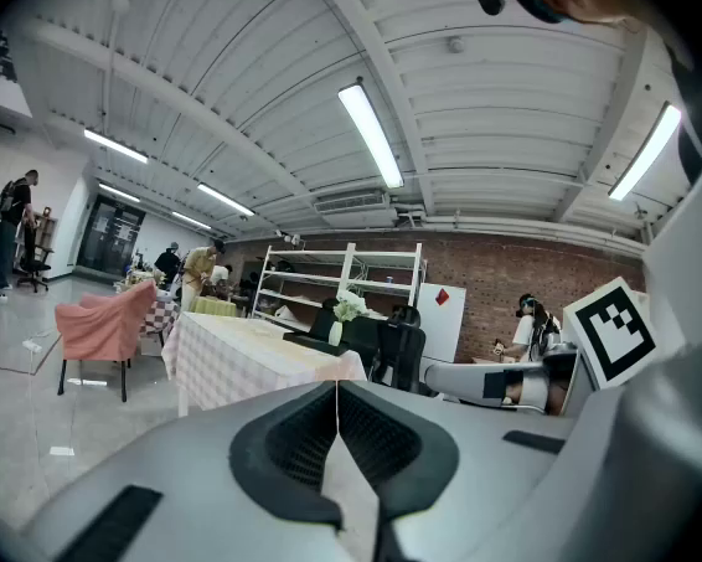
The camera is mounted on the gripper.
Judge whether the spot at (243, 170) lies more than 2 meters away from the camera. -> yes
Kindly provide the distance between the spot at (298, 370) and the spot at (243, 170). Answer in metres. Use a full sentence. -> The distance of the spot at (298, 370) from the spot at (243, 170) is about 3.43 meters.
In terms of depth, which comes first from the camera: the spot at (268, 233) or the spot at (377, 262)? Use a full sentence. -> In the comparison between the spot at (268, 233) and the spot at (377, 262), the closer to the camera is the spot at (377, 262).
